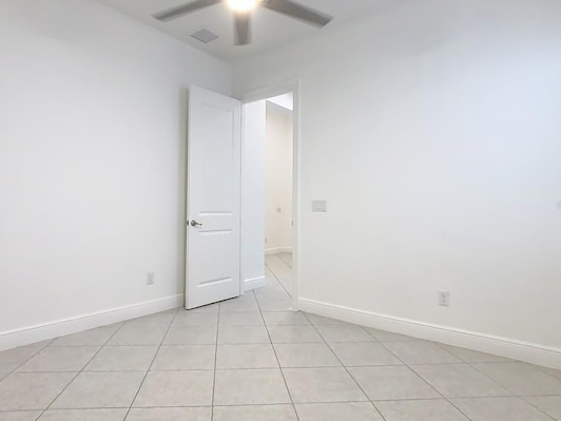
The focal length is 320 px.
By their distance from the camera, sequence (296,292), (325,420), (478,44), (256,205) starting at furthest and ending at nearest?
(256,205), (296,292), (478,44), (325,420)

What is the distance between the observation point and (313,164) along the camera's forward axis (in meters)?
3.26

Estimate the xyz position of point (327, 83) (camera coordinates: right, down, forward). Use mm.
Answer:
(459, -1257, 3176)

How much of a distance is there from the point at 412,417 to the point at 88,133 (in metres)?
3.01

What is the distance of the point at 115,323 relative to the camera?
2.78m

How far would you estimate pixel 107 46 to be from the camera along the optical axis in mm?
2729

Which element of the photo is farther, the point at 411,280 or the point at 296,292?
the point at 296,292

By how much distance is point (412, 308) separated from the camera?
2.73 meters

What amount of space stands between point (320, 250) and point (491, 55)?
6.80 feet

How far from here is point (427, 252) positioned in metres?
2.67

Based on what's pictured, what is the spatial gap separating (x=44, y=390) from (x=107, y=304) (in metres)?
1.09

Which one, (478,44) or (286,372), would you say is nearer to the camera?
(286,372)

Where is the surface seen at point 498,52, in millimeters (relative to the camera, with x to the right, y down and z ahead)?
(1558, -1139, 2380)

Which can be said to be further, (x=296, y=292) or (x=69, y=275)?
(x=296, y=292)

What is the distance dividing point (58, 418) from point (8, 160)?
1763mm

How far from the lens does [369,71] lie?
9.66 ft

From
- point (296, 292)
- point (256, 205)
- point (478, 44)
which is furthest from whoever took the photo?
point (256, 205)

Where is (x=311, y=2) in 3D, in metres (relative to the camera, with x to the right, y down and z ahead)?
(0.26, -1.76, 2.69)

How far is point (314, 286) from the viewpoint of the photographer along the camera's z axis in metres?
3.25

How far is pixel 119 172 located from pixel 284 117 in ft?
17.3

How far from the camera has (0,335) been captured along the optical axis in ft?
7.02

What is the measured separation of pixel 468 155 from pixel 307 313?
6.55 ft

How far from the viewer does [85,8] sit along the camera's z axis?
2.57 m
